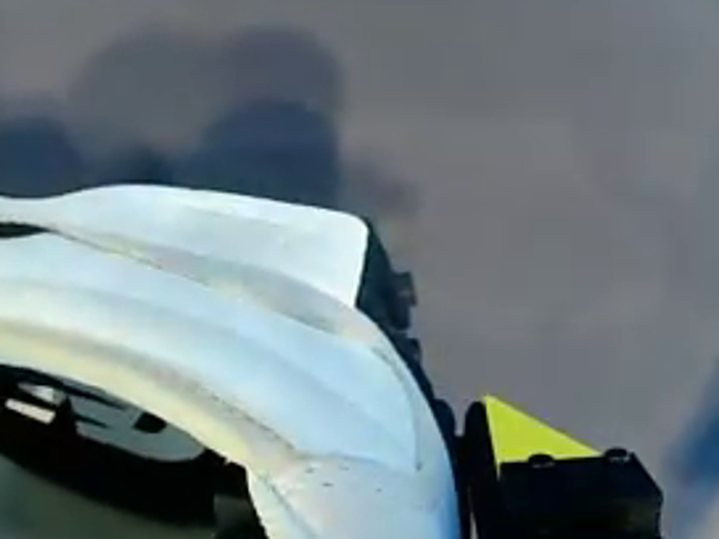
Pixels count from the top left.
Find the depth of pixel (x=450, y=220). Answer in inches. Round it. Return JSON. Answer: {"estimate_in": 12}
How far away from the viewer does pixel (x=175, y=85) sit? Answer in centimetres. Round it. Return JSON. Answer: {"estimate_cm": 28}
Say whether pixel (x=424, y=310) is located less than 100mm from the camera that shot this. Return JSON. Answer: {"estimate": false}
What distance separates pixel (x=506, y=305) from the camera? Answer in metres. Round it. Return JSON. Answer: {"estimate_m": 0.33}
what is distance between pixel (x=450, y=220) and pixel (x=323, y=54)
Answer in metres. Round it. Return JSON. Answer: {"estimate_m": 0.12}
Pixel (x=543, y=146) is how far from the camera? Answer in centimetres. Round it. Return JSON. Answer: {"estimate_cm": 31}
